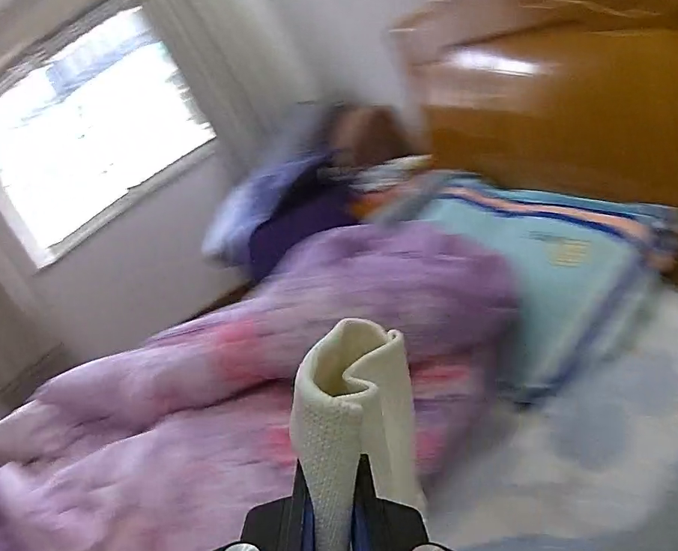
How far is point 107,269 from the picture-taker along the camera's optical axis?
2.832m

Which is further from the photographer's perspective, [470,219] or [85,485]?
[470,219]

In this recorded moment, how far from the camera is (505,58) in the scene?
3.000 feet

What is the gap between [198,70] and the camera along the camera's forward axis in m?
2.639

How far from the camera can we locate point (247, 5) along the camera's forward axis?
2.628 m

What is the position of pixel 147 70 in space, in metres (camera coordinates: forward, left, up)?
(2.690, 1.252, 1.427)

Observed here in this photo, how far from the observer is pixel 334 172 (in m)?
2.014

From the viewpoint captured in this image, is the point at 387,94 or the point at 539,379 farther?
the point at 387,94

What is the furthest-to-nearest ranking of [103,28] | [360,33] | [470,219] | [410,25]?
[103,28] > [360,33] > [410,25] > [470,219]

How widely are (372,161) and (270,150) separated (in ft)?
2.711

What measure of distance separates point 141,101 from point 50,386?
222.3 cm

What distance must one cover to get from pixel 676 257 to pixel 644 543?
0.517 m

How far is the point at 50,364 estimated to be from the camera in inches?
106.04

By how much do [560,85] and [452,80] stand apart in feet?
1.445

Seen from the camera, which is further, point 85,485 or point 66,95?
point 66,95

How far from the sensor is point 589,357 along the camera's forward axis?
2.036 feet

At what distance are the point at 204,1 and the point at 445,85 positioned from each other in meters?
2.146

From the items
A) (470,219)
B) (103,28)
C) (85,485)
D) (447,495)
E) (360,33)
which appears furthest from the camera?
(103,28)

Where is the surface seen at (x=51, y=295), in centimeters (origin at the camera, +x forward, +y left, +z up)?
(270.9, 195.9, -6.7)

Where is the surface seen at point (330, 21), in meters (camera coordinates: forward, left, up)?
(2.025, 0.033, 1.263)

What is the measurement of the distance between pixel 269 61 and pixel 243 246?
4.934ft

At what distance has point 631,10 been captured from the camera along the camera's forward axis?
531 mm

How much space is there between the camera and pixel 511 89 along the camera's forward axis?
3.090 ft
